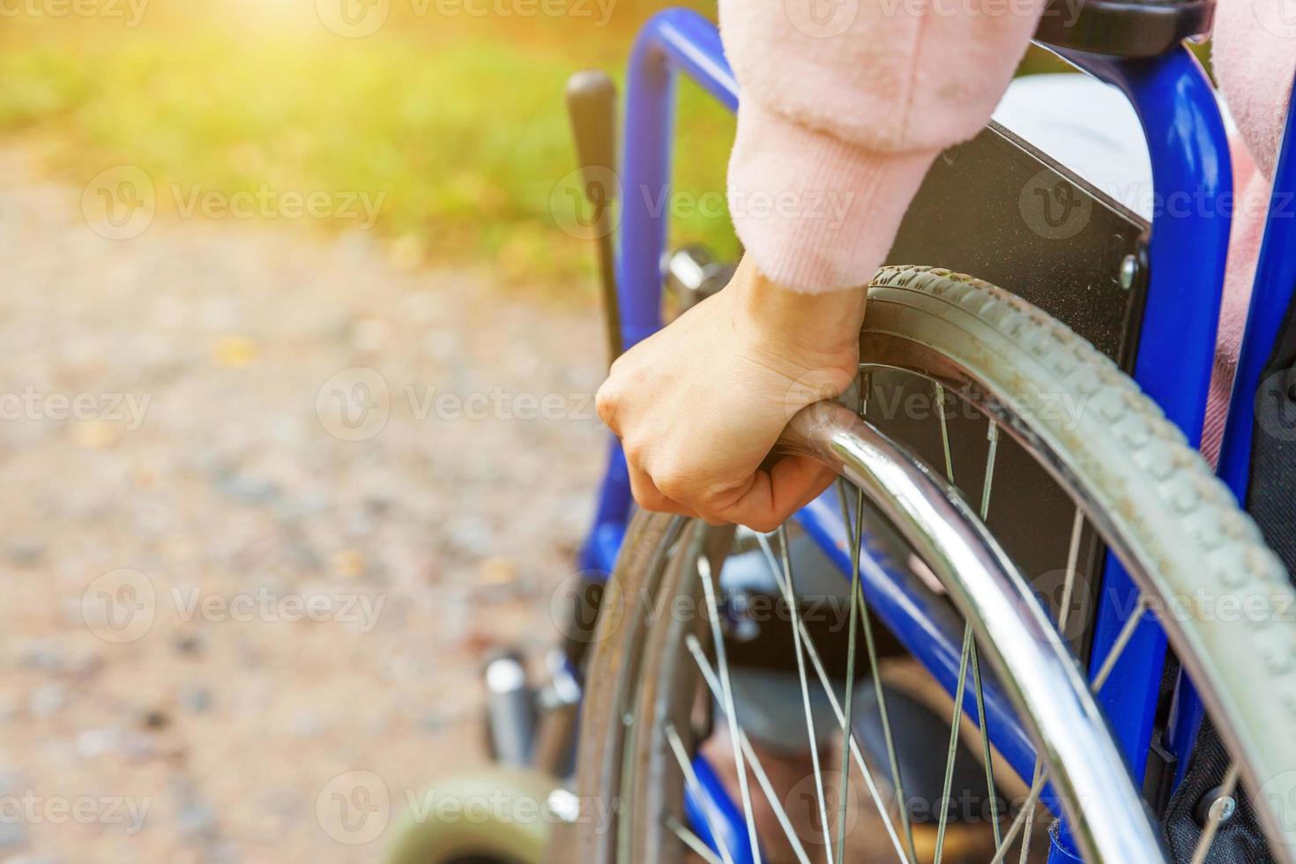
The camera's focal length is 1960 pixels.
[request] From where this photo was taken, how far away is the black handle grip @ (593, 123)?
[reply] about 139.0 cm
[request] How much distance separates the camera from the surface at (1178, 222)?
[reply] about 88.6 cm
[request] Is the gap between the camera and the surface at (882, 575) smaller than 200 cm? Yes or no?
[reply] yes
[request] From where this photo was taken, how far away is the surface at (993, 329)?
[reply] about 88.9 cm
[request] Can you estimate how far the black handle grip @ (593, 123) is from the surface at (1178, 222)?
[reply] about 58.8 cm
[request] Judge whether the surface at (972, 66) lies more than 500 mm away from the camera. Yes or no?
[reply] yes
